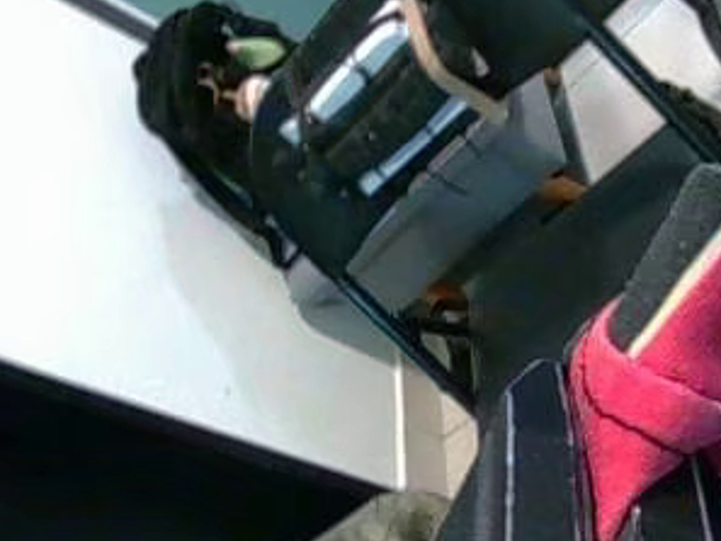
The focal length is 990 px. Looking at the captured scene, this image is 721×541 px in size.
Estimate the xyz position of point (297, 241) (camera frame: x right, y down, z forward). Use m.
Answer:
(-0.062, -0.031, 1.007)

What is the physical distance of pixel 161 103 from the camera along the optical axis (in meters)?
1.477

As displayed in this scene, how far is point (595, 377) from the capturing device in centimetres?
7.5

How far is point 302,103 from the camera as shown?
946 millimetres

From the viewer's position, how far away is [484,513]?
0.073m

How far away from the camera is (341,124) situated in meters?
0.921

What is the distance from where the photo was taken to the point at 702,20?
1.255 meters

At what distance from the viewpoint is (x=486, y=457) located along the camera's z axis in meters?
0.079

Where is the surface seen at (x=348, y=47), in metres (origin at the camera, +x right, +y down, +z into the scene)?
(-0.010, -0.209, 0.917)

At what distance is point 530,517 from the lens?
0.071 m

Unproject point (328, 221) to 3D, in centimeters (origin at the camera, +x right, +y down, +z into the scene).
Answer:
(-2.9, -4.9, 97.6)

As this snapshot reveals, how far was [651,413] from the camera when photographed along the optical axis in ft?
0.231
